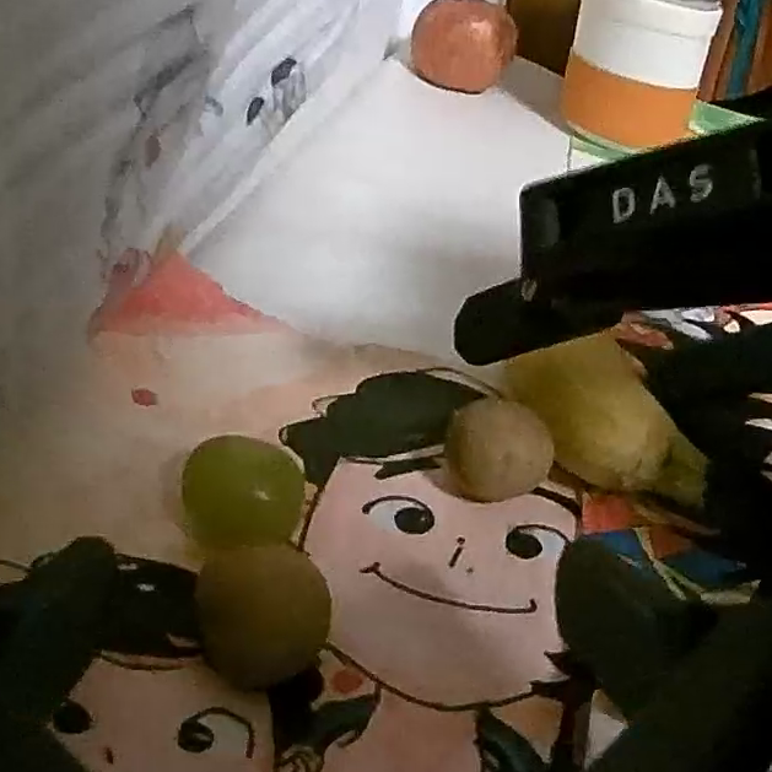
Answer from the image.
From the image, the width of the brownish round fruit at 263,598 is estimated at 2.5 cm.
